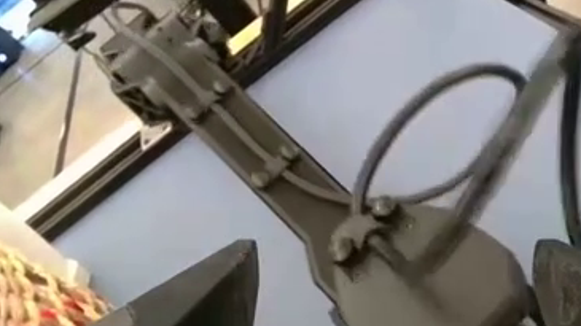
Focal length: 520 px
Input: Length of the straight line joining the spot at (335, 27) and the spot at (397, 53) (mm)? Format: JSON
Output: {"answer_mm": 158}
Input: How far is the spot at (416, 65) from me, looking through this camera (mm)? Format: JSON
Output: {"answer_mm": 542}
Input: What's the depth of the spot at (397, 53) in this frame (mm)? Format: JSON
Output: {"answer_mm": 577}
